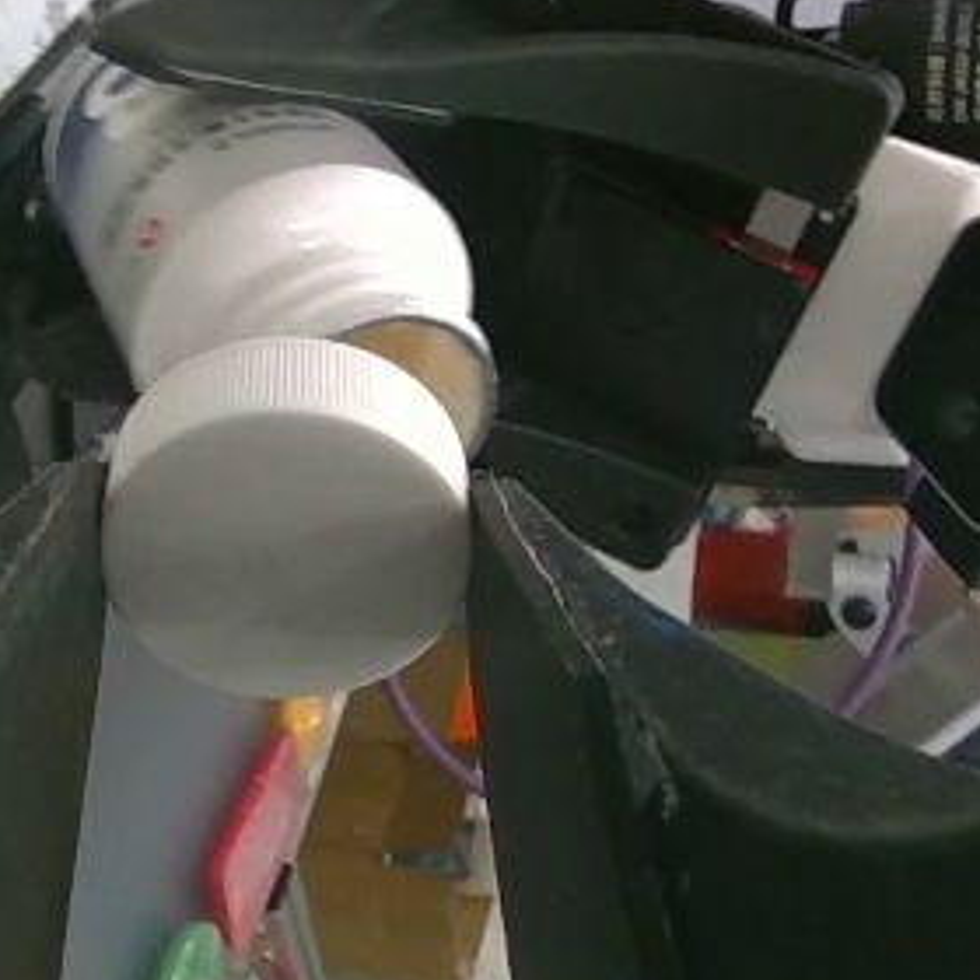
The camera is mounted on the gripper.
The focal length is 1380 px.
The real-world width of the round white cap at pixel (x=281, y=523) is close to 1.4 inches.
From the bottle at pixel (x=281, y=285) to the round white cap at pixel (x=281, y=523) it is 1.8 inches.
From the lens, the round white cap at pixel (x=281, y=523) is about 5.4 inches away.
